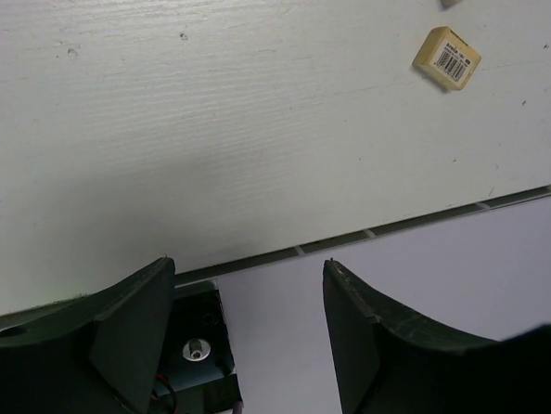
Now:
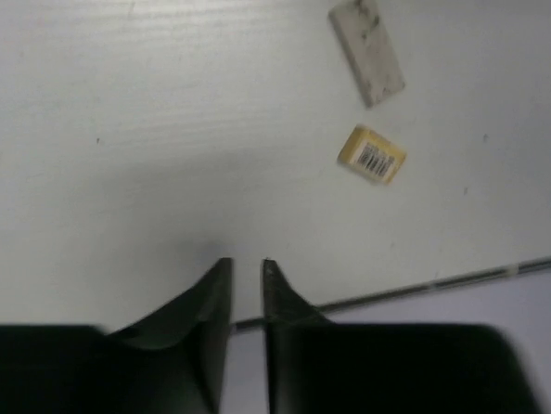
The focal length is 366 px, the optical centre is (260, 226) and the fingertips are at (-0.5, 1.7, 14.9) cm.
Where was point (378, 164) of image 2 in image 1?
[455, 67]
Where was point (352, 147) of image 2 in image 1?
[432, 47]
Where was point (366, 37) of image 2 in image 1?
out of view
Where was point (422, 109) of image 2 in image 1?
[495, 12]
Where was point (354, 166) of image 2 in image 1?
[431, 70]
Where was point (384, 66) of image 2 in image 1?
out of view
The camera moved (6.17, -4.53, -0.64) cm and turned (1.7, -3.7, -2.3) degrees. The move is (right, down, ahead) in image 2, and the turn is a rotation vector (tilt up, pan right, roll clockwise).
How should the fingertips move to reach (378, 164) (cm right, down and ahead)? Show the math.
Match in image 1: (455, 67)
Lens distortion: small
With the camera's turn undone = (455, 67) rotated by (-1.7, 3.7, 2.3) degrees = (490, 83)
Disparity in x = 490 − 378 = 112 px
Pixels from centre = 490 − 260 = 230 px
Depth = (focal length × move right − pixels from centre × move ahead) ÷ disparity = (366 × 6.17 − 230 × (-0.64)) ÷ 112 = (2258.22 − (-147.2)) ÷ 112 = 2405.42 ÷ 112 = 21.5 cm
Right of the camera = (x − centre x) × depth ÷ focal length = (378 − 260) × 21.5 ÷ 366 = 6.9 cm
Down from the camera = (y − centre y) × depth ÷ focal length = (164 − 226) × 21.5 ÷ 366 = -3.6 cm
Offset = (right, down, depth) − fingertips = (6.9, -3.6, 21.5) − (-0.5, 1.7, 14.9) = (7.4, -5.3, 6.6) cm
Would closing now pinch that exact spot? no
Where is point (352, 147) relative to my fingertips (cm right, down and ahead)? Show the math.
Match in image 1: (432, 47)
Lens distortion: small
With the camera's turn undone = (432, 47) rotated by (-1.7, 3.7, 2.3) degrees = (466, 62)
Disparity in x = 466 − 352 = 114 px
Pixels from centre = 466 − 260 = 206 px
Depth = (focal length × move right − pixels from centre × move ahead) ÷ disparity = (366 × 6.17 − 206 × (-0.64)) ÷ 114 = (2258.22 − (-131.84)) ÷ 114 = 2390.06 ÷ 114 = 21.0 cm
Right of the camera = (x − centre x) × depth ÷ focal length = (352 − 260) × 21.0 ÷ 366 = 5.3 cm
Down from the camera = (y − centre y) × depth ÷ focal length = (147 − 226) × 21.0 ÷ 366 = -4.5 cm
Offset = (right, down, depth) − fingertips = (5.3, -4.5, 21.0) − (-0.5, 1.7, 14.9) = (5.8, -6.2, 6.1) cm
Would closing now pinch that exact spot? no
